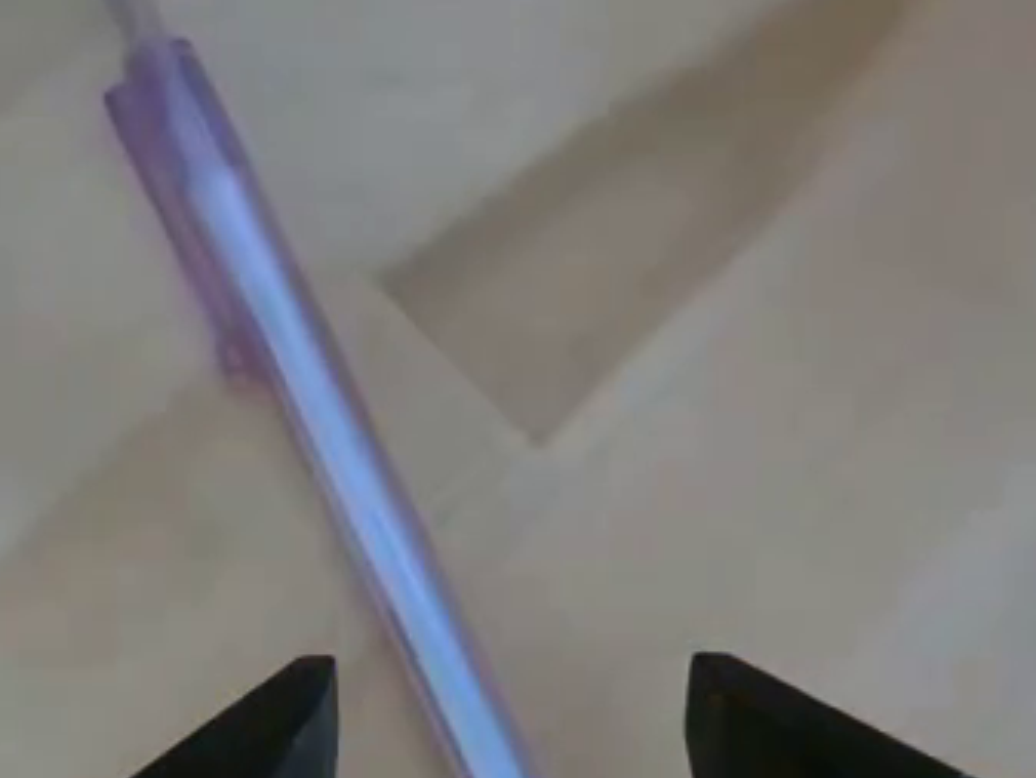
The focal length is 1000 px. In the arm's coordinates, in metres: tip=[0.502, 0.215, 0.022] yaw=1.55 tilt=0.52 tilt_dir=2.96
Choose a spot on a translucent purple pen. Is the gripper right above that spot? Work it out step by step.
Translucent purple pen: at (355, 539)
Where the gripper would land: (502, 693)
Error right in the picture: about -0.019 m
Error up in the picture: about 0.019 m
Picture right, in the arm's axes = (cos(yaw), sin(yaw)) = (cos(1.55), sin(1.55)) = (0.021, 1.000)
Picture up, in the arm's axes = (-sin(yaw), cos(yaw)) = (-1.000, 0.021)
Move = error right * picture right + error up * picture up = -0.019 * (0.021, 1.000) + 0.019 * (-1.000, 0.021) = (-0.019, -0.019) m
Goal = tip + move = (0.502, 0.215) + (-0.019, -0.019) = (0.483, 0.196) m
Length of the move = sqrt((-0.019)^2 + (-0.019)^2) = 0.027 m
Lined up (within 0.02 m)? 0.027 >= 0.02, so no
